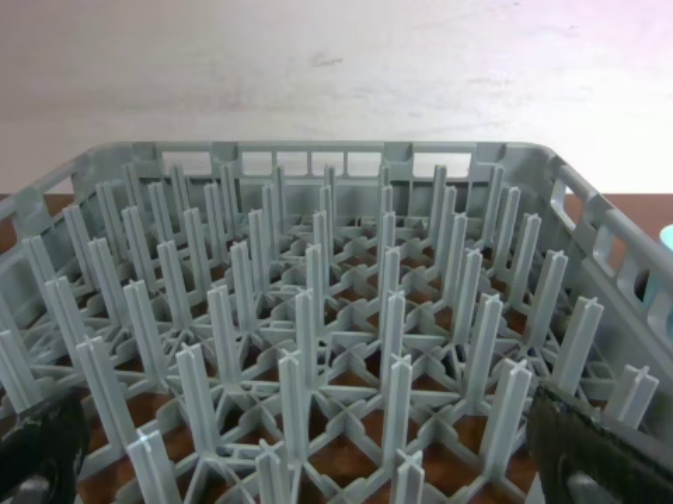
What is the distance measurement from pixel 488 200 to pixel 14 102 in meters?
0.606

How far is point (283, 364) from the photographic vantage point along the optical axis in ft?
0.709

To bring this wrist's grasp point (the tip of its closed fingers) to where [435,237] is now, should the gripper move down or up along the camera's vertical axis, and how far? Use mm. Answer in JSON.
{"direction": "up", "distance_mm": 49}

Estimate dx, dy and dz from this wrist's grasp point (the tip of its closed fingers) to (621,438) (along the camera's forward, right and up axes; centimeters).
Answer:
(-2.3, 5.0, 0.5)

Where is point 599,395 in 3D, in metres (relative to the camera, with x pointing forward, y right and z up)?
(0.306, 0.172, -0.094)

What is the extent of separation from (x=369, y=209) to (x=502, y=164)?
14.6 centimetres

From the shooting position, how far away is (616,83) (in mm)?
549

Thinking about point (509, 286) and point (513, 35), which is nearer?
point (509, 286)

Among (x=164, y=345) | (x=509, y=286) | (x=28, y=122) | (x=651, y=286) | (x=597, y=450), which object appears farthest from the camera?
(x=28, y=122)

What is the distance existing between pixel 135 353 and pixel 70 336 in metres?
0.050

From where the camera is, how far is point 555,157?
1.447ft

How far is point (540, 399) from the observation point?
93mm

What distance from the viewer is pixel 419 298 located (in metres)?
0.396

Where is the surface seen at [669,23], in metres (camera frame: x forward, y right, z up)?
(0.518, 0.366, 0.252)

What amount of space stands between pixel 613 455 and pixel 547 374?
0.875 ft

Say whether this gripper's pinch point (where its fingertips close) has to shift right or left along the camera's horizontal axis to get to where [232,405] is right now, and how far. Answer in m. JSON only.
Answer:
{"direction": "left", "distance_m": 0.062}

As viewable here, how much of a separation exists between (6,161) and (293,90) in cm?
42.1

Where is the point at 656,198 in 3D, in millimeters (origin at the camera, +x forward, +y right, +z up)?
(604, 411, 69)

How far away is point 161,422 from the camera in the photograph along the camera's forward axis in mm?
275

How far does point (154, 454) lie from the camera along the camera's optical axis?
7.14 inches

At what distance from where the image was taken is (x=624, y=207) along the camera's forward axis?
0.579 metres

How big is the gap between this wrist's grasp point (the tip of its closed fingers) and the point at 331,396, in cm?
21.1

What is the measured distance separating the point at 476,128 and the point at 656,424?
1.308ft

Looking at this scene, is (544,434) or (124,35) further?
(124,35)

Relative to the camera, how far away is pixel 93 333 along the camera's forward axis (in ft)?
1.133

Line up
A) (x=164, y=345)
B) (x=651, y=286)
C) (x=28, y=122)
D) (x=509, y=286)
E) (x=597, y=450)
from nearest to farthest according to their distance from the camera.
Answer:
1. (x=597, y=450)
2. (x=651, y=286)
3. (x=164, y=345)
4. (x=509, y=286)
5. (x=28, y=122)

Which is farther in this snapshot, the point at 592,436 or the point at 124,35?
the point at 124,35
